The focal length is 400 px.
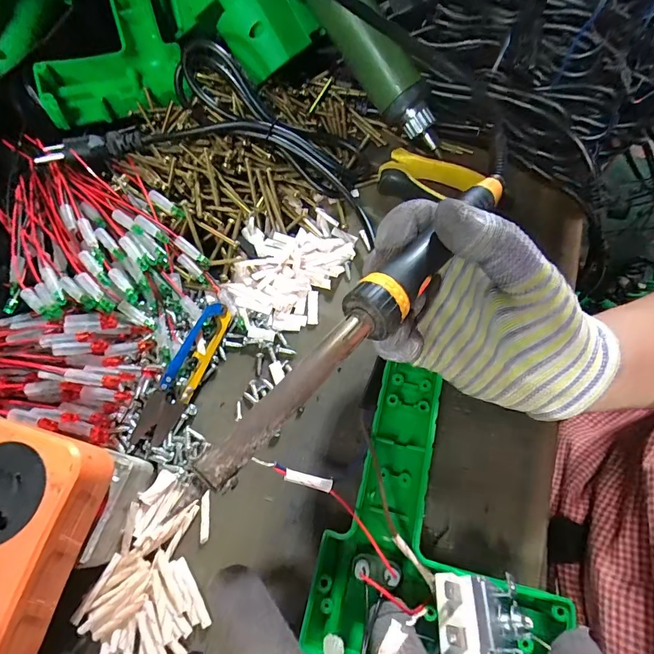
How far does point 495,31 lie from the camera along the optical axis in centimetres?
33.9

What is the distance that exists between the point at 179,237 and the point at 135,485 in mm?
159

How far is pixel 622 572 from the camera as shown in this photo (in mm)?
230

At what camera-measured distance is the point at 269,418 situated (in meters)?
0.14

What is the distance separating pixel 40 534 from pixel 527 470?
0.804 feet

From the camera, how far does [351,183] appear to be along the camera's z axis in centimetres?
32.6

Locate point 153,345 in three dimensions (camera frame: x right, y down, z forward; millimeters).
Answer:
(-110, 12, 257)

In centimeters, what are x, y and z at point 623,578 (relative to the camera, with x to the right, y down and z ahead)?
(17.2, 14.5, 22.8)

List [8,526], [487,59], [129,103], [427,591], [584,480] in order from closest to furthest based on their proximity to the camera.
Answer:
[8,526] → [427,591] → [584,480] → [129,103] → [487,59]

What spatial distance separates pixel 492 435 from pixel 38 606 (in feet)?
0.77

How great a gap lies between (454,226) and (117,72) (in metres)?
0.34

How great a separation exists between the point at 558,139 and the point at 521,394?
0.23m

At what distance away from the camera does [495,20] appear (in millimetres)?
326

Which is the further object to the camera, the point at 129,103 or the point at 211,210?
the point at 129,103

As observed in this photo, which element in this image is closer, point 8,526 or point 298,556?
point 8,526

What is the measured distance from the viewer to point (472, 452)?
23.7cm

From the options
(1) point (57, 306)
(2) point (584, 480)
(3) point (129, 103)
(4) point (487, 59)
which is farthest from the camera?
(4) point (487, 59)

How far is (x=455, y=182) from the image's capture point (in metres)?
0.32

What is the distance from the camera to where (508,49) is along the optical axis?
0.34 metres

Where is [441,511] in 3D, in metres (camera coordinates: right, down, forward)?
(0.064, 0.102, 0.221)

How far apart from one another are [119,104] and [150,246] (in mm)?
159

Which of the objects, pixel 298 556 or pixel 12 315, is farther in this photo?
pixel 12 315

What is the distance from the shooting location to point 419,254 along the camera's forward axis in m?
0.18
